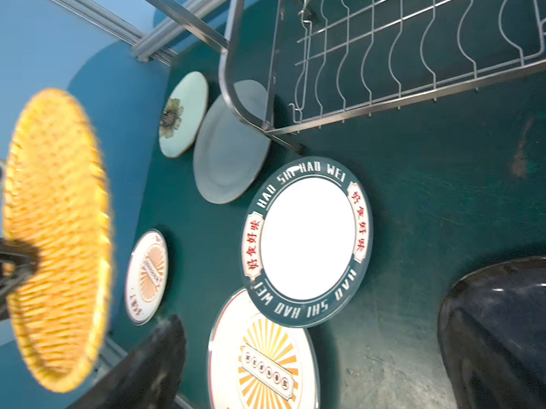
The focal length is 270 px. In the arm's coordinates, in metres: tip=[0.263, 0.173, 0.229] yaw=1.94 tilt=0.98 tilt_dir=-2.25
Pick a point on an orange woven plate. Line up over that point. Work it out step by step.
Orange woven plate: at (55, 208)
Where the gripper would land: (440, 290)
Gap right in the picture ~ -0.198 m
Gap up in the picture ~ 0.058 m
Picture right, in the arm's axes = (cos(yaw), sin(yaw)) = (cos(1.94), sin(1.94)) = (-0.361, 0.933)
Picture up, in the arm's axes = (-sin(yaw), cos(yaw)) = (-0.933, -0.361)
Move = gap right * picture right + gap up * picture up = -0.198 * (-0.361, 0.933) + 0.058 * (-0.933, -0.361) = (0.017, -0.206) m
Goal = tip + move = (0.263, 0.173) + (0.017, -0.206) = (0.280, -0.033) m
Length of the move = sqrt(0.017**2 + (-0.206)**2) = 0.207 m
Lined up already (within 0.02 m)? 0.207 >= 0.02, so no
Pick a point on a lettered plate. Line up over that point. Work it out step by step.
Lettered plate: at (306, 237)
Where the gripper would land: (440, 290)
Gap right in the picture ~ -0.153 m
Gap up in the picture ~ 0.058 m
Picture right, in the arm's axes = (cos(yaw), sin(yaw)) = (cos(1.94), sin(1.94)) = (-0.361, 0.933)
Picture up, in the arm's axes = (-sin(yaw), cos(yaw)) = (-0.933, -0.361)
Move = gap right * picture right + gap up * picture up = -0.153 * (-0.361, 0.933) + 0.058 * (-0.933, -0.361) = (0.001, -0.164) m
Goal = tip + move = (0.263, 0.173) + (0.001, -0.164) = (0.264, 0.009) m
Length of the move = sqrt(0.001**2 + (-0.164)**2) = 0.164 m
Lined up already (within 0.02 m)? 0.164 >= 0.02, so no
